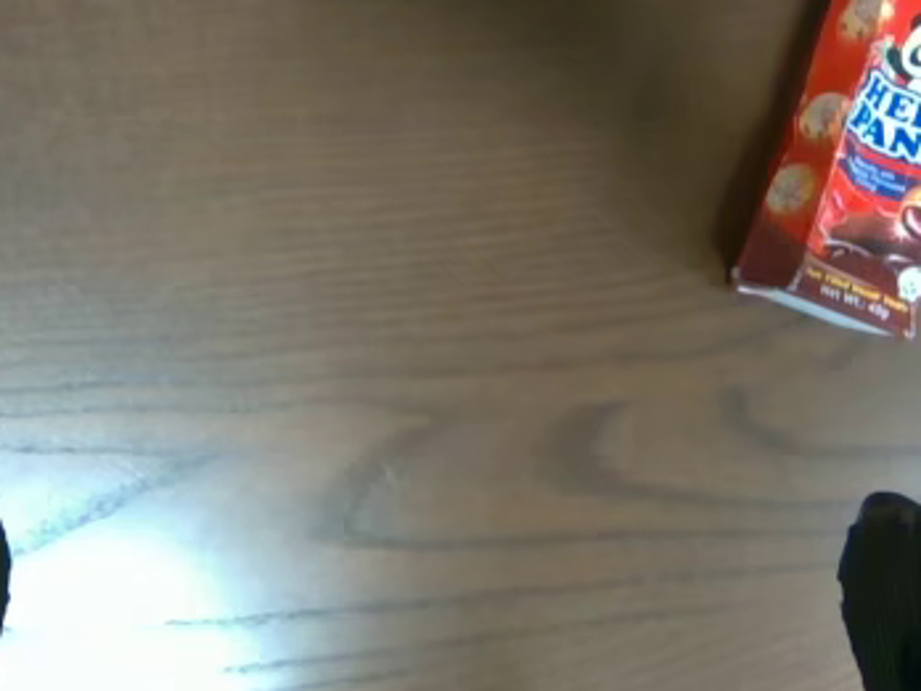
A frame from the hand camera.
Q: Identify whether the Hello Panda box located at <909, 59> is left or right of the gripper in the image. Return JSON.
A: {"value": "right"}
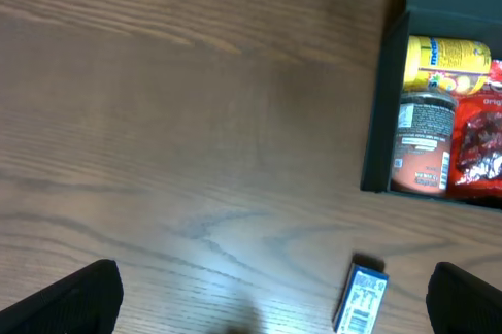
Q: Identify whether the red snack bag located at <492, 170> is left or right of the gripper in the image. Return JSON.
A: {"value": "right"}
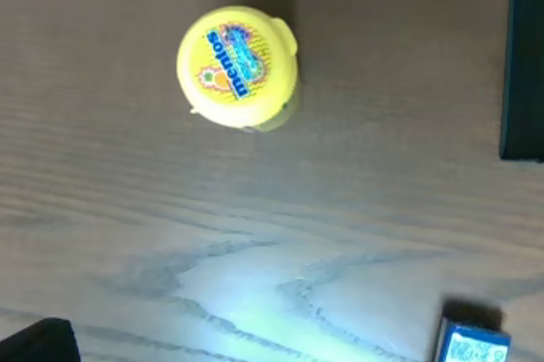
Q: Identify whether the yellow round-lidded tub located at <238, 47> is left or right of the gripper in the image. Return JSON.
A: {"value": "left"}
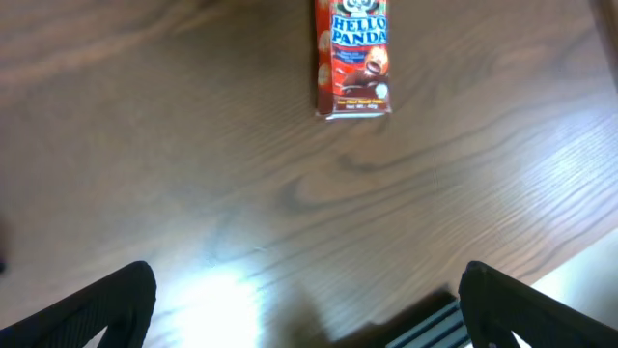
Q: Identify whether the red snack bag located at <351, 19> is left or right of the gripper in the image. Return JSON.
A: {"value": "right"}
